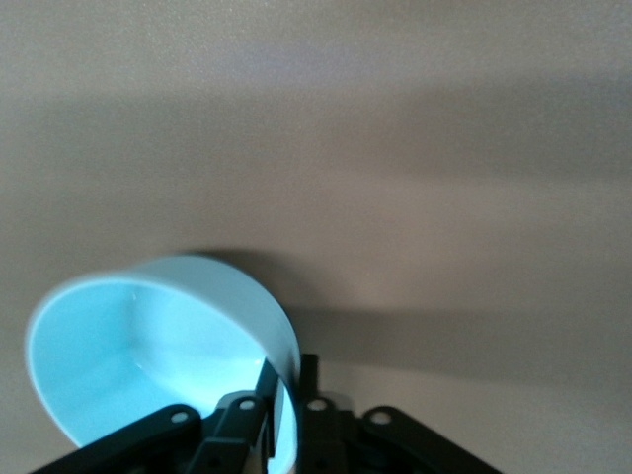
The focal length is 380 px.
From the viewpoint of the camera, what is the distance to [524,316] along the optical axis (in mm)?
156

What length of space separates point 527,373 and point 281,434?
0.111 m

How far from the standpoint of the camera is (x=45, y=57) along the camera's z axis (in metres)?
0.154

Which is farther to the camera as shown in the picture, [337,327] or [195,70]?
[337,327]

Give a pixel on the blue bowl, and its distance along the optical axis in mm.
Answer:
(149,346), 198 mm

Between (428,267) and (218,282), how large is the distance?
85 millimetres

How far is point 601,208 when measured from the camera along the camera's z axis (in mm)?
134

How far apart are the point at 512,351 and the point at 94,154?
0.664ft

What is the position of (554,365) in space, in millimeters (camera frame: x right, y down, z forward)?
(102, 55, 163)

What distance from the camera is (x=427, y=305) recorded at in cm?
16.4

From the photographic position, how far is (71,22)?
0.481ft

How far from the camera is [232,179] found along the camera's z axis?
159 millimetres

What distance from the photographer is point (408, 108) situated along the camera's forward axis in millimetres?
134

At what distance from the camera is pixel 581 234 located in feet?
0.456

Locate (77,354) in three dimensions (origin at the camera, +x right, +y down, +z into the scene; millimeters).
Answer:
(-110, 53, 173)

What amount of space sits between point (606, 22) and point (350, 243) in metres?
0.109

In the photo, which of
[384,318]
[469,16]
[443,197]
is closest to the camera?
[469,16]

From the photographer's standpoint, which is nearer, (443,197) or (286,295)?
(443,197)
